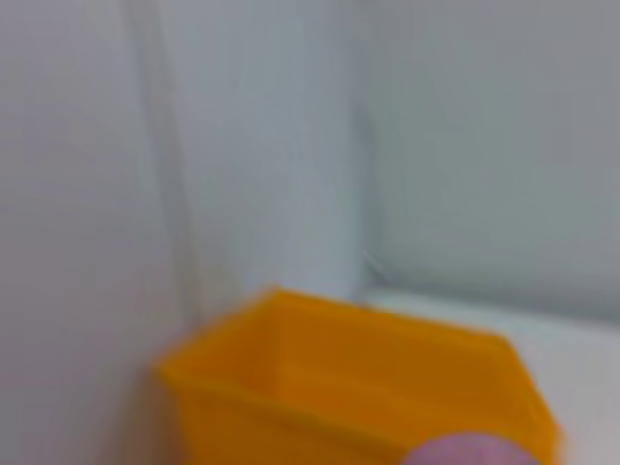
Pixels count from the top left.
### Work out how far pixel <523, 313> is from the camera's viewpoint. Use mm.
Somewhere near 764 millimeters.

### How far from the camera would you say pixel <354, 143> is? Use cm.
I'd say 75.3 centimeters.

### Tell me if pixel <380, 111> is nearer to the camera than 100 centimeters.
Yes

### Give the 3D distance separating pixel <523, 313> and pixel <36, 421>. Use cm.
Just about 54.4 centimeters.

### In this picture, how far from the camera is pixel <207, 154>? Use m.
Approximately 0.488 meters.

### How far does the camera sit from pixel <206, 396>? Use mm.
That's 421 millimeters.

